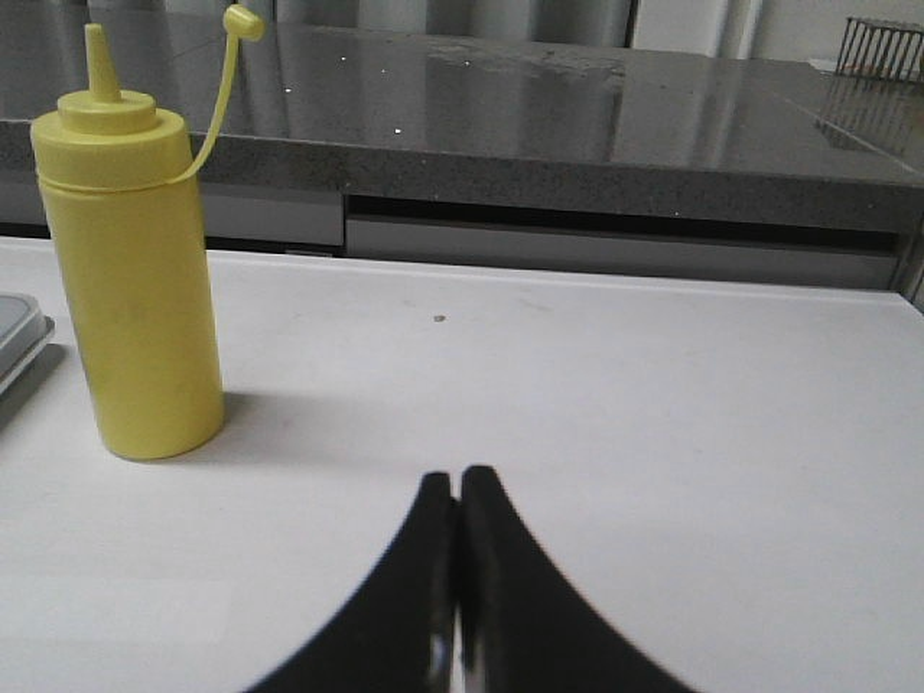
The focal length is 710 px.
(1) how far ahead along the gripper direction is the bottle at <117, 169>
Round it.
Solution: Around 19 centimeters.
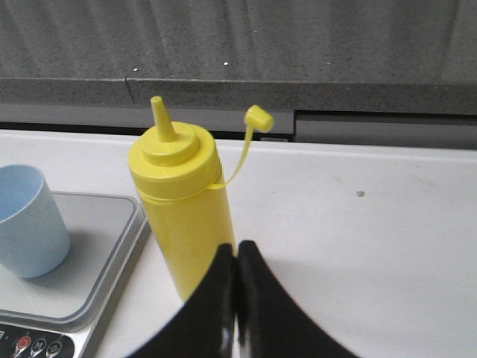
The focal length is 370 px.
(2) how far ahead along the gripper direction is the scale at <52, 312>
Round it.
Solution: Around 15 centimeters.
